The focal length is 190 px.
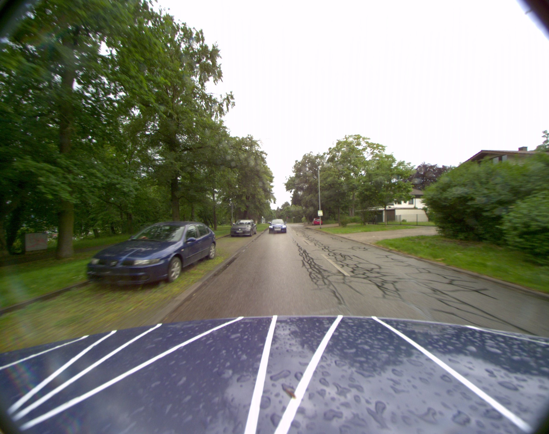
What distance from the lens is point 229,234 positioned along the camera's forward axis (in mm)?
17791

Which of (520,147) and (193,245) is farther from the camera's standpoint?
(520,147)

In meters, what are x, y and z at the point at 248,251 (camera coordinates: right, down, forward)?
(-1.35, 1.64, 9.69)

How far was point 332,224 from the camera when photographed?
36.9m

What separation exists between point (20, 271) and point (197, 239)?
8890 mm

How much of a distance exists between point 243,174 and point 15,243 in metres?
16.0

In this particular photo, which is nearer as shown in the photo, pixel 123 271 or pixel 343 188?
pixel 123 271

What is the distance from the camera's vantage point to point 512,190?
6.35m

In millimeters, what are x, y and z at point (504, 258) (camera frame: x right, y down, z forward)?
(7680, 1314, 6470)

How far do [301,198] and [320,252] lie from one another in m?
32.2

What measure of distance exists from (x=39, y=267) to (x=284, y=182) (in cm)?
4246

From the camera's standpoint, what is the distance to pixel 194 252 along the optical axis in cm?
571

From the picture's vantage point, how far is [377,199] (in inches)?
879

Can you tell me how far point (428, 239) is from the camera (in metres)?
10.8

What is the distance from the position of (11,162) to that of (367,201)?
95.3 ft

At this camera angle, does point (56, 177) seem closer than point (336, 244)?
Yes

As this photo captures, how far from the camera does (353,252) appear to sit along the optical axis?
30.5ft

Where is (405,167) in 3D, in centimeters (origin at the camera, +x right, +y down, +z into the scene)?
(1396, -553, 2073)

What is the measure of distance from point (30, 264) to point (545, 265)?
2014 centimetres

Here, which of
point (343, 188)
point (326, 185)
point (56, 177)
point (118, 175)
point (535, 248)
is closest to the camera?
point (535, 248)

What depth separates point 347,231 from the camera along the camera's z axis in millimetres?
19861

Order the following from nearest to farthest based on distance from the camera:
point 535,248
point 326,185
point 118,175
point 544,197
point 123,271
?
point 123,271
point 535,248
point 544,197
point 118,175
point 326,185

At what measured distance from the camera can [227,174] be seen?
68.7ft
